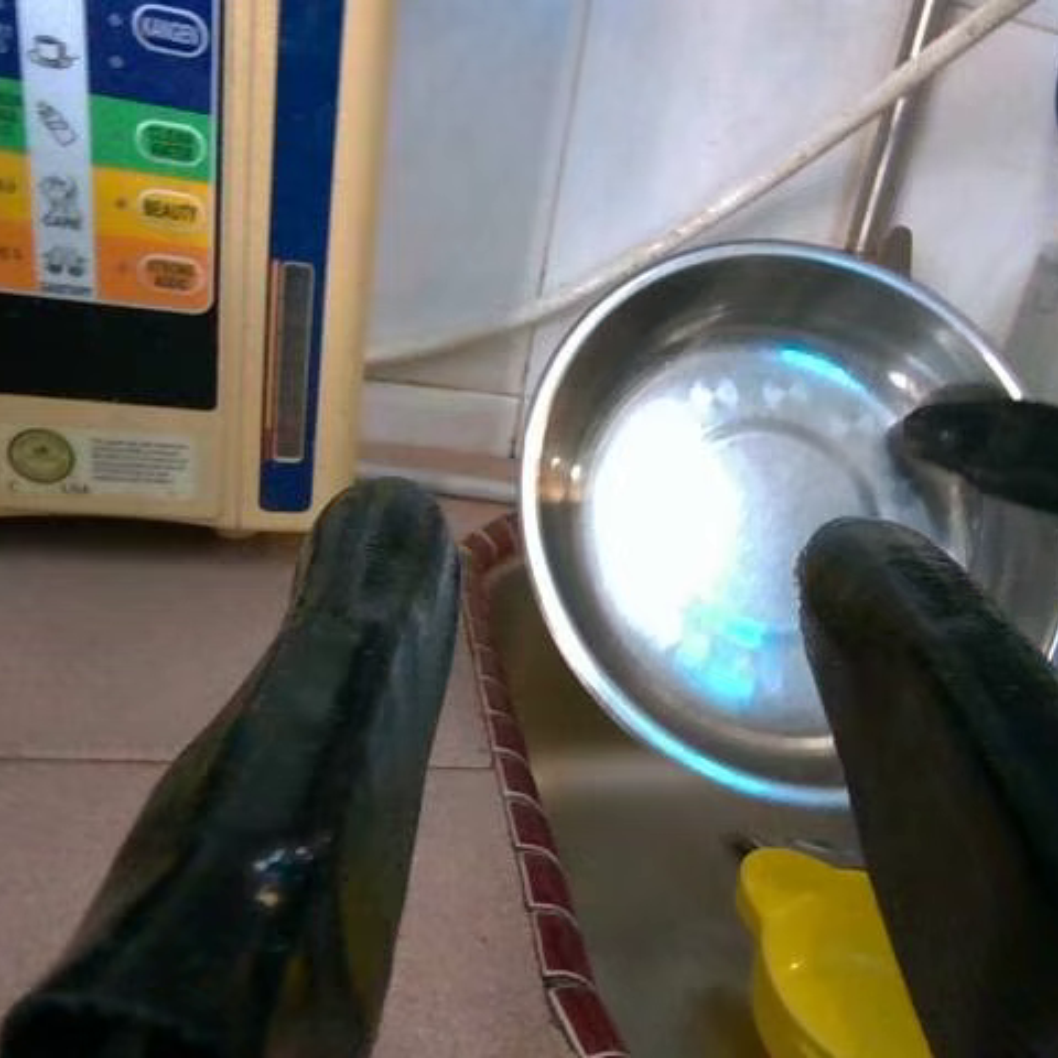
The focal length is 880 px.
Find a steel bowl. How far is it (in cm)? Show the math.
Pixel: (715, 408)
Edges: (572, 665), (996, 356)
Size in pixels = sqrt((996 - 572)^2 + (665 - 356)^2) = 525 px
Physical size ≈ 15.9 cm
Distance = focal length * physical size / size in pixels = 880 * 15.9 / 525 = 26.7 cm
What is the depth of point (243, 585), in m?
0.32
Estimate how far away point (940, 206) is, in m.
0.51
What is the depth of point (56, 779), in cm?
22.1
